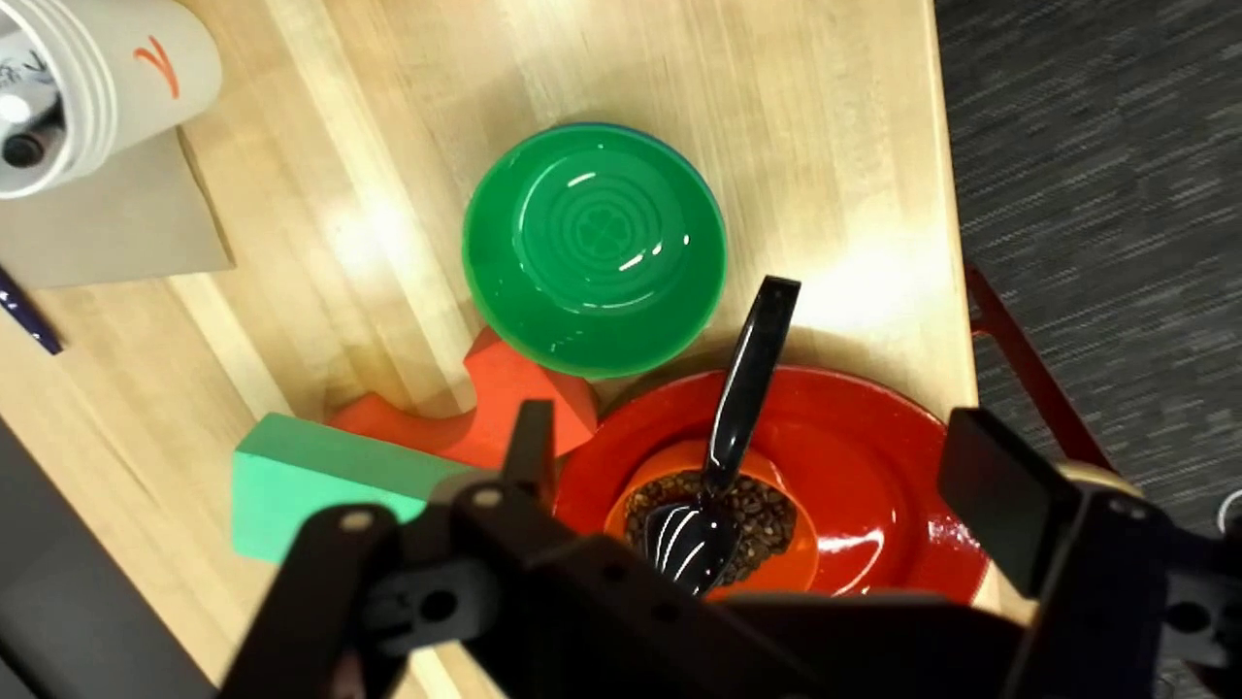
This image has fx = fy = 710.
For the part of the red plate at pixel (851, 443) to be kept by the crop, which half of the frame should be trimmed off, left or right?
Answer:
left
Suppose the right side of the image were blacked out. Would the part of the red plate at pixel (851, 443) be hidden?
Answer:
yes
